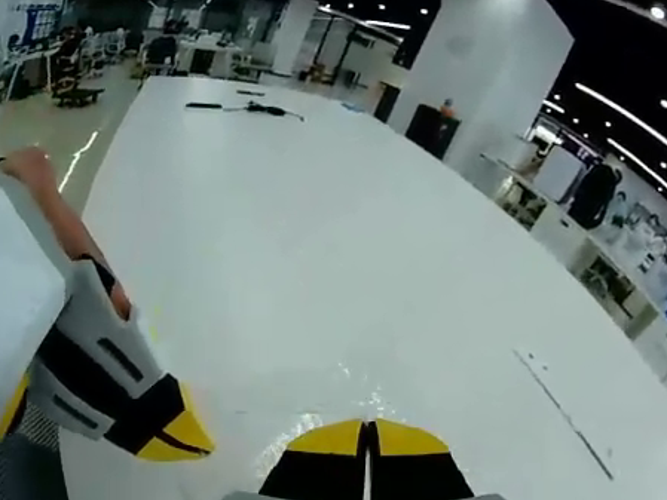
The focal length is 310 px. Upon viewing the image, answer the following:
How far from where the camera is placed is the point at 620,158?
3376 millimetres

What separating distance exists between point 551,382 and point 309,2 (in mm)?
6698

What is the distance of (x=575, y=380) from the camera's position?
1.284ft

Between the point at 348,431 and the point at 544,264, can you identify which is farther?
the point at 544,264

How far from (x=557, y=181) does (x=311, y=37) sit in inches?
214.59

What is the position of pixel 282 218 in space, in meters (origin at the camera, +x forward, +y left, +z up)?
(0.494, 0.081, 0.049)

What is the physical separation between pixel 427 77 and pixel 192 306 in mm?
2704

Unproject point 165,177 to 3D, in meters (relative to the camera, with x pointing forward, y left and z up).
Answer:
(0.481, 0.294, 0.127)

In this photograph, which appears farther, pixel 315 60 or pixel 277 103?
pixel 315 60

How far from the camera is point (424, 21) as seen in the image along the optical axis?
257.8 cm

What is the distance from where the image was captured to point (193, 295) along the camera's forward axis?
0.32 meters

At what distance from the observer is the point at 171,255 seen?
350 mm

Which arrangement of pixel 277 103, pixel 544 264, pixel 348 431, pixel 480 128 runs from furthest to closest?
1. pixel 480 128
2. pixel 277 103
3. pixel 544 264
4. pixel 348 431

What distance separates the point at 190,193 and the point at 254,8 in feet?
20.93

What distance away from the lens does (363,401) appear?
0.920 feet

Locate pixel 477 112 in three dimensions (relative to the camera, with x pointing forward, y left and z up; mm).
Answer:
(2005, -1047, 1052)

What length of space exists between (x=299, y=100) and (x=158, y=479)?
1.44 metres

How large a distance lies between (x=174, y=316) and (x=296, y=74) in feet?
21.18

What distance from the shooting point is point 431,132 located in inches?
85.11

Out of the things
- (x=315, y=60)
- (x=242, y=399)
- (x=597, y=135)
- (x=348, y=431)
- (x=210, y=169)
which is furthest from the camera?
(x=315, y=60)

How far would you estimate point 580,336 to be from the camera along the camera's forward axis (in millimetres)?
514

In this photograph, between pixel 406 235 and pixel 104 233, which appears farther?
pixel 406 235

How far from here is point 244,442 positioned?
213mm
